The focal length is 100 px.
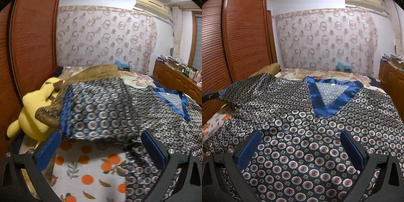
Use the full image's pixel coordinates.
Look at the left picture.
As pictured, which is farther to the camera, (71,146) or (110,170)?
(71,146)

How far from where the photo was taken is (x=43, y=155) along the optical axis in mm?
60

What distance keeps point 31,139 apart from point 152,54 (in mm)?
2571

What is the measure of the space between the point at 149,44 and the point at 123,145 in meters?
2.326

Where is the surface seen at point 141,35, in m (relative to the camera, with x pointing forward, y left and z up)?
(1.616, -0.888, 1.466)

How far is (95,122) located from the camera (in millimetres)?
172

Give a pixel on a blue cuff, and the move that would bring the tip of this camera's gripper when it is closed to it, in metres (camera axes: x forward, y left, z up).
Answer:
(65, 118), offset (0.029, 0.064, 0.007)

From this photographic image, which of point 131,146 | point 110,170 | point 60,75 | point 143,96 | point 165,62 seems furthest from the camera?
point 165,62

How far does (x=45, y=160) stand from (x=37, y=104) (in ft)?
1.174

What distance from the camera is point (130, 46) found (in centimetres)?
179.3

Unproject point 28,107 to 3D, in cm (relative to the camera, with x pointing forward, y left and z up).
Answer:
(31.1, 30.0, -2.7)

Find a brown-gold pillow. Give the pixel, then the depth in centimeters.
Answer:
[90, 74], 33.9 centimeters

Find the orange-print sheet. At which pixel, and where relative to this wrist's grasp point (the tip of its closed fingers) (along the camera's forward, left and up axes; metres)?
(90, 171), offset (0.008, 0.020, -0.089)

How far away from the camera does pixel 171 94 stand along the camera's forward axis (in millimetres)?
398

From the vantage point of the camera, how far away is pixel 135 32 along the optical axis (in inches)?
62.83

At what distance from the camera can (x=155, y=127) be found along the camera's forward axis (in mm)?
220

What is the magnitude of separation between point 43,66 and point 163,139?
1072mm

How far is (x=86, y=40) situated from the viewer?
170.0 cm

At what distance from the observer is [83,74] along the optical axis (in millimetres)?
342

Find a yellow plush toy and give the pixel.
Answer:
(35, 108)

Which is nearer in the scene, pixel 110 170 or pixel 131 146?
pixel 110 170
